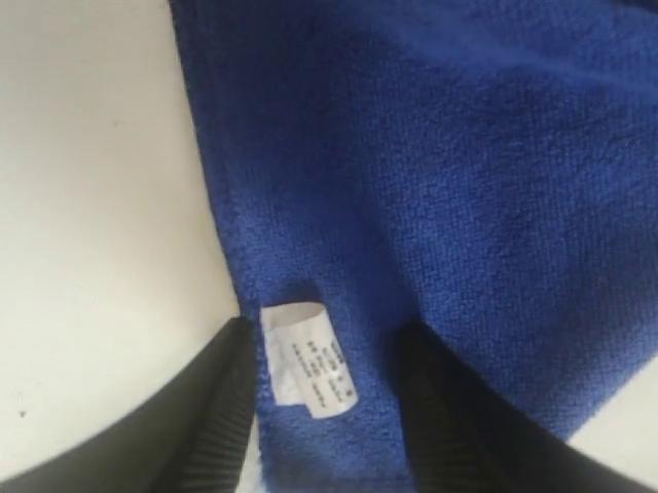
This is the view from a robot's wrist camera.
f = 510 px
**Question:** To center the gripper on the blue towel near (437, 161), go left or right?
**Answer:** right

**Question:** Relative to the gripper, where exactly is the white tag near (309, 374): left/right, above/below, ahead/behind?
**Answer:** left 4 millimeters, down 1 millimeter, back 4 millimeters

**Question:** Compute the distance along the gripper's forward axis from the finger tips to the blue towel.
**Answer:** about 9 millimeters

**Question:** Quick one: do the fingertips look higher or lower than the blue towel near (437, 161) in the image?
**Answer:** lower

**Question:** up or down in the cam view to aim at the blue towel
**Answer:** up

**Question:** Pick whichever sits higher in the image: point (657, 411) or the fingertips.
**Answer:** the fingertips

